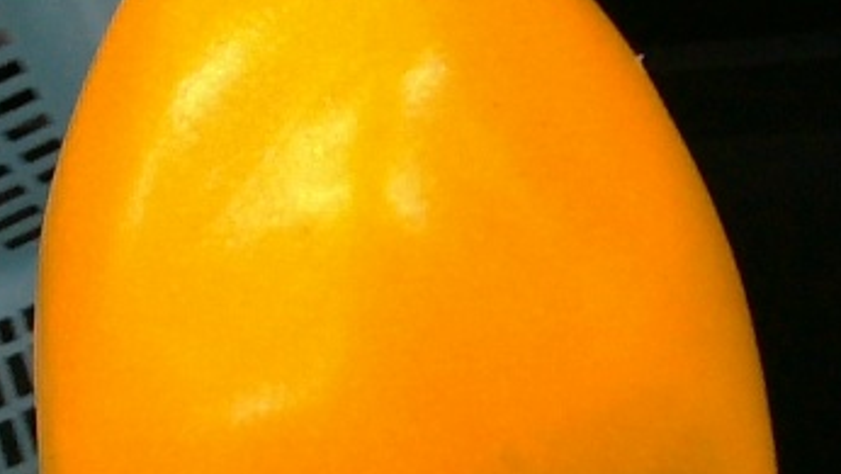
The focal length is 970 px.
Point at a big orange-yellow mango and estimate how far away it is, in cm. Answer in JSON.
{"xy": [402, 358], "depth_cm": 5.9}
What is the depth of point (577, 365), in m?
0.060
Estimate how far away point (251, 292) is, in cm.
6.1
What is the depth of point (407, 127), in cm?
6.0
